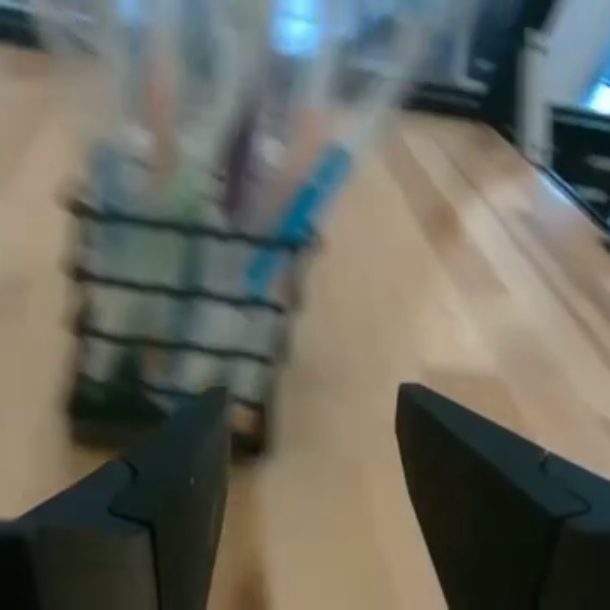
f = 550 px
side-to-side offset of the station at (182, 331) from fingertips Answer: 39 mm left
From the tips of the fingers, how far forward along the approach axis is the station at (182, 331)? Answer: 72 mm
